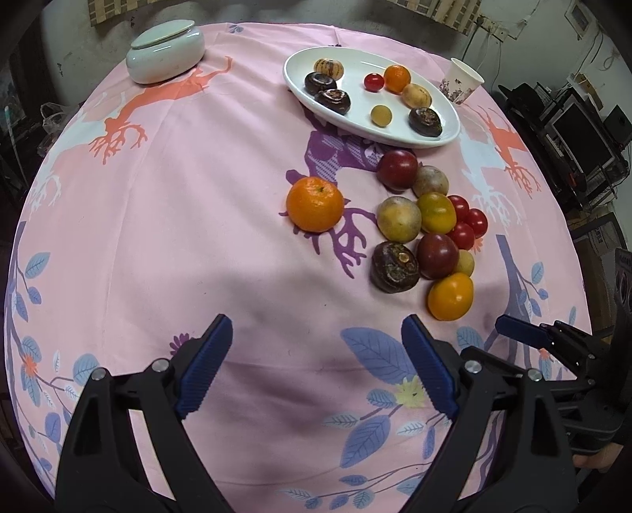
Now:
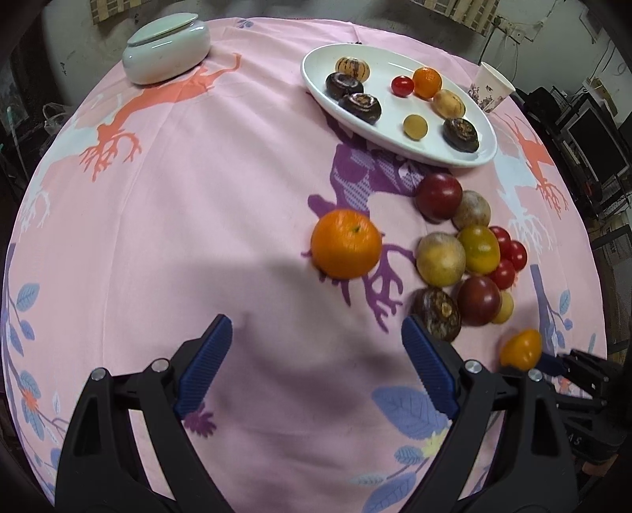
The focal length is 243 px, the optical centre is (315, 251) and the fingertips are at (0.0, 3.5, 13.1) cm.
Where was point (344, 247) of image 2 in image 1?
[310, 202]
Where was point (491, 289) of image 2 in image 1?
[446, 243]
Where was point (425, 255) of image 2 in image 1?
[383, 214]
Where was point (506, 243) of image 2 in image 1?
[464, 210]
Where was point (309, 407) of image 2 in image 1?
[285, 342]
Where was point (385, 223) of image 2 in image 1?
[350, 192]
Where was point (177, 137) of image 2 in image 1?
[177, 128]
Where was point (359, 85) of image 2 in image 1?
[333, 82]
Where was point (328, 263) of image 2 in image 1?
[299, 217]
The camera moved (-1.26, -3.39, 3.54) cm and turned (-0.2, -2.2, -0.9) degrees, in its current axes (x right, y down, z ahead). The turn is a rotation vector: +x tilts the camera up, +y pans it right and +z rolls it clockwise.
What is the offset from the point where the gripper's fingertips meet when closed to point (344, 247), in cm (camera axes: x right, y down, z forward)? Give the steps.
Match in image 1: (310, 202)
Lens distortion: small
Corrected for the turn = (310, 202) rotated by (0.2, 2.2, 0.9) degrees = (320, 201)
Shift in y = 201 - 247 = -46 px
Pixels from centre = 201 - 251 = -50 px
Depth = (focal length * move down - pixels from centre * move ahead) / shift = (243 * (-3.39) - (-50) * 3.54) / (-46) = (-823.77 - (-177)) / (-46) = -646.77 / (-46) = 14.1 cm
Right of the camera = (x - centre x) * depth / focal length = (344 - 315) * 14.1 / 243 = 1.7 cm
Down from the camera = (y - centre y) * depth / focal length = (247 - 251) * 14.1 / 243 = -0.2 cm
From the fingertips = (right, down, depth) - fingertips = (1.7, -0.2, 14.1) - (0.0, 3.5, 13.1) = (1.7, -3.7, 1.0) cm
Is that point where the fingertips would close? no
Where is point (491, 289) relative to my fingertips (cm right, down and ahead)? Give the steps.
Match in image 1: (446, 243)
Lens distortion: too large to triangulate
Depth by eye: about 14.1 cm
Right of the camera: about 12.7 cm
Down from the camera: about 2.8 cm
From the fingertips = (right, down, depth) - fingertips = (12.7, 2.8, 14.1) - (0.0, 3.5, 13.1) = (12.7, -0.7, 1.0) cm
Is that point where the fingertips would close? no
